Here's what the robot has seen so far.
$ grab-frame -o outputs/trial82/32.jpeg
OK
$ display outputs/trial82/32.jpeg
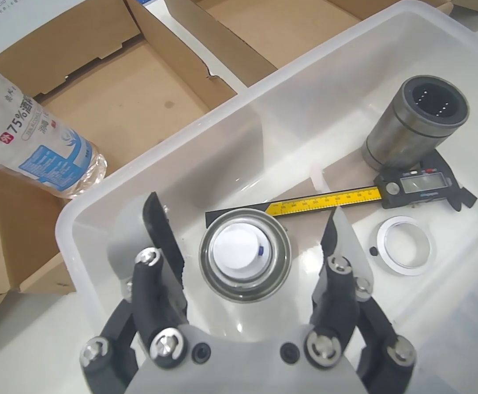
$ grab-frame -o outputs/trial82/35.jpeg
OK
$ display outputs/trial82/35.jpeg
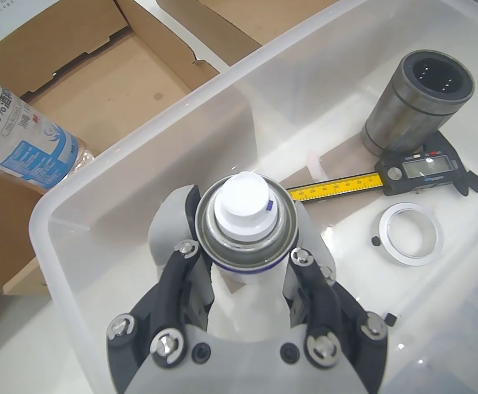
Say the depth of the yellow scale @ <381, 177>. I'd say 172 mm.
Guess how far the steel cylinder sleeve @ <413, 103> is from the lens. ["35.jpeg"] Roughly 133 mm from the viewpoint.
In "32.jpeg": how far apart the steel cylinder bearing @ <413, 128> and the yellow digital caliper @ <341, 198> That's roughly 74 mm.
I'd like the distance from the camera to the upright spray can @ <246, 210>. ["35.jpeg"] Somewhere near 88 mm.
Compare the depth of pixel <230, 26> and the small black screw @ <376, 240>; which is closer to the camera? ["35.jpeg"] The small black screw @ <376, 240>, I think.
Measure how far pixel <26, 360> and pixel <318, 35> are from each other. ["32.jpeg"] Somewhere around 500 mm.
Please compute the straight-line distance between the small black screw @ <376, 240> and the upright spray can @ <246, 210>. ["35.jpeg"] Somewhere around 134 mm.
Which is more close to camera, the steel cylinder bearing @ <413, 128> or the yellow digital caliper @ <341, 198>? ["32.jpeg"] Pretty sure it's the steel cylinder bearing.
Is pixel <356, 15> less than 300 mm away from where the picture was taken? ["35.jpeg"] yep
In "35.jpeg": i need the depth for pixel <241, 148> Pixel <241, 148> sits about 174 mm away.
